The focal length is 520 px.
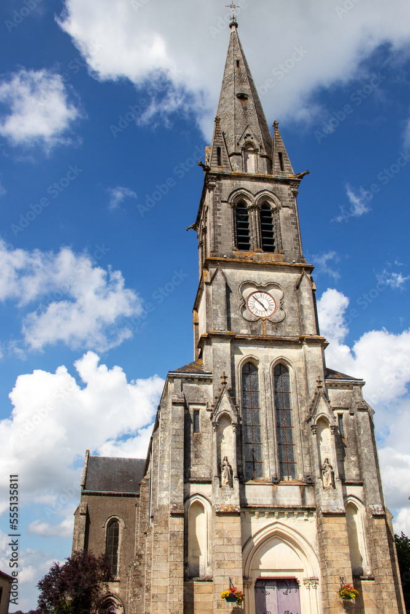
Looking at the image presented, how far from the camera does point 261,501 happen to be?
19.5m

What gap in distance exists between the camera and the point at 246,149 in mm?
28172

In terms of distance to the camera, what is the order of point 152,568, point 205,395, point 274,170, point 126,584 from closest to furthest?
point 152,568
point 205,395
point 274,170
point 126,584

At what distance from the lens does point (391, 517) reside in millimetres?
20328

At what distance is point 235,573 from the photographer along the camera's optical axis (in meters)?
17.7

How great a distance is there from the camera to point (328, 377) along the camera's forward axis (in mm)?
22297

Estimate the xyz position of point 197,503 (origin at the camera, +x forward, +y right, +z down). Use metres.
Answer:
(19.30, -0.27, 7.26)

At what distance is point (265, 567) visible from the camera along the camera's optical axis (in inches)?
745

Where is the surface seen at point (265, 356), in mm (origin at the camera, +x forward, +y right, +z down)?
(22375, 2573, 2113)

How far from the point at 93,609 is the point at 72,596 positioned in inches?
67.3

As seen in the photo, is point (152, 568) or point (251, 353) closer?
point (152, 568)

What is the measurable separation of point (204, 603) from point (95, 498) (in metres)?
20.3

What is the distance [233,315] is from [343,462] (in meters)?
7.52

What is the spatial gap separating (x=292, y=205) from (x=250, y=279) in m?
5.19

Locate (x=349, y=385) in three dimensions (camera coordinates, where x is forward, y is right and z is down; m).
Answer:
(22.06, 6.08, 3.30)

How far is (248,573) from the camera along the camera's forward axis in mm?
18609

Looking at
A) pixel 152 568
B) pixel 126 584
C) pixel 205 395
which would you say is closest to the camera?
pixel 152 568

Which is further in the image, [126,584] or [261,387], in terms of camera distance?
[126,584]

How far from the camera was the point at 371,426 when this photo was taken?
21219mm

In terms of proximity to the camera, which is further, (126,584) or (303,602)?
(126,584)

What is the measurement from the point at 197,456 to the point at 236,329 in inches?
227

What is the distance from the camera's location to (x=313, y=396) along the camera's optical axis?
21.4 meters

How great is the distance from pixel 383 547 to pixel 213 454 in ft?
22.6
